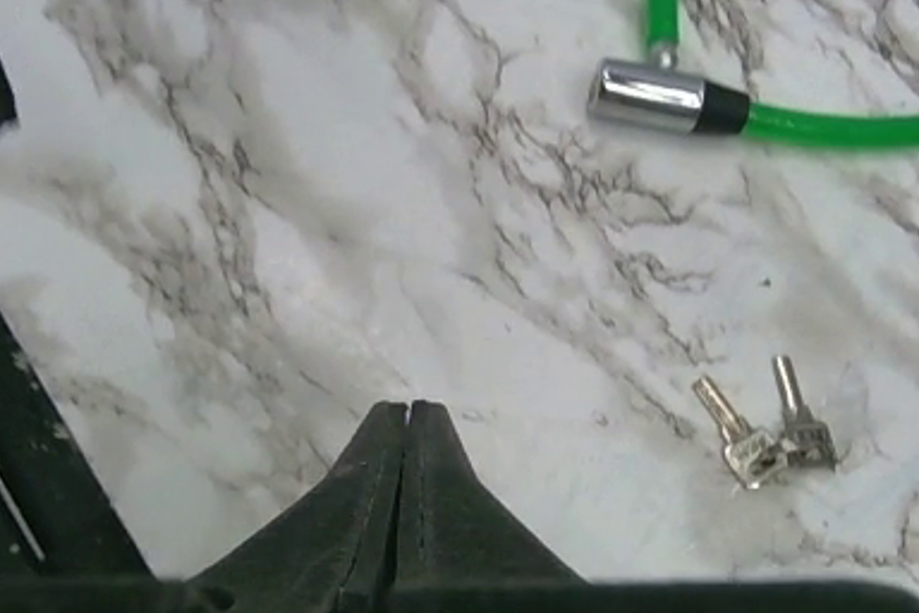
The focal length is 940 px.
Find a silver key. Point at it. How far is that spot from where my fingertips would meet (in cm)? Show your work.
Where the fingertips would meet: pixel (410, 429), depth ≈ 14.9 cm
Silver key: pixel (755, 453), depth ≈ 32.0 cm
Forward = object depth − fingertip depth = 32.0 − 14.9 = 17.1 cm
Right of the fingertips ≈ 11.0 cm
Down from the fingertips ≈ 3.1 cm
Distance = √(forward² + right² + down²) = √(17.1² + 11.0² + 3.1²) = 20.6 cm
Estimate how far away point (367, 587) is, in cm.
8.0
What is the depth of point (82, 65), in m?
0.365
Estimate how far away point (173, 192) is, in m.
0.347
